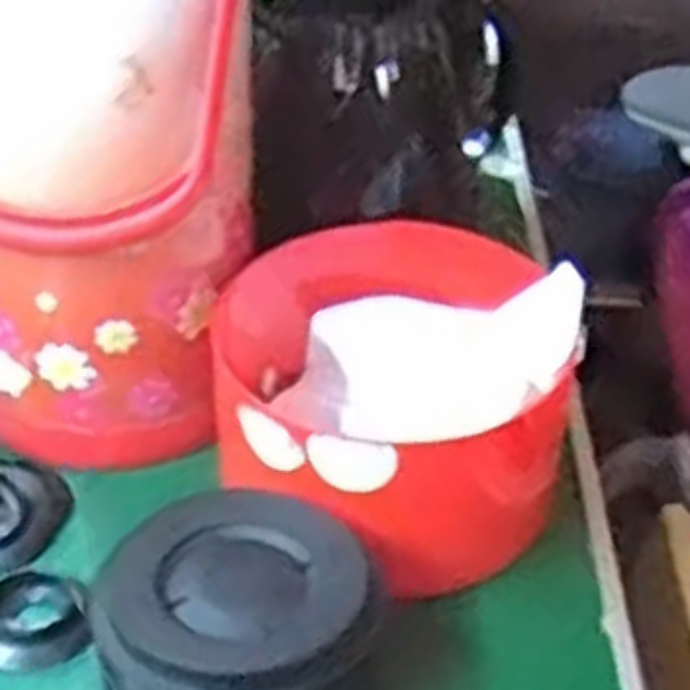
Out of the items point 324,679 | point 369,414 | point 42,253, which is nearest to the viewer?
point 324,679

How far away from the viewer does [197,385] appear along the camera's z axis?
28.60 inches

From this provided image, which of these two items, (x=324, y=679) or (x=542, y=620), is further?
(x=542, y=620)

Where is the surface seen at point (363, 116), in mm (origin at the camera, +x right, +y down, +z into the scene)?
(10, -118, 759)

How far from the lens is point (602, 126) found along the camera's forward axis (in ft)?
4.306

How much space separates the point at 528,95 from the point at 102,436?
695 mm

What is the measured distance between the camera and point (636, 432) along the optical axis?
1.652 meters

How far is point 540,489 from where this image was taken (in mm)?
716

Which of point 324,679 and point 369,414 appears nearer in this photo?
point 324,679

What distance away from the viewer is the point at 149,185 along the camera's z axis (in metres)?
0.637

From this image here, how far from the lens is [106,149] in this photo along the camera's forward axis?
24.79 inches

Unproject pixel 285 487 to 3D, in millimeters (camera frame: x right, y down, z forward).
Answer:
(-27, 65, 640)

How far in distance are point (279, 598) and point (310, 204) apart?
0.823 feet

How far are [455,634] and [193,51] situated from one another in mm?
291

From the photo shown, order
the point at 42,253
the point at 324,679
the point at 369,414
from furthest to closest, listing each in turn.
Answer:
the point at 369,414 → the point at 42,253 → the point at 324,679

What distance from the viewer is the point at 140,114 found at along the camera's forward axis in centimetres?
62.6

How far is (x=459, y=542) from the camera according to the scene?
2.192 feet

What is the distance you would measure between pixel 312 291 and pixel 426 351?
2.79 inches

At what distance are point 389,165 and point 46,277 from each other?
19.8 cm

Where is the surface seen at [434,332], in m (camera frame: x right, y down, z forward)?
(0.047, -0.006, 0.746)

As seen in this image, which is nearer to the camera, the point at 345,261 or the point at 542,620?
the point at 542,620

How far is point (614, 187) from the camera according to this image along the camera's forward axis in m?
1.329

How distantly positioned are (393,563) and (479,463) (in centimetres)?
8.3
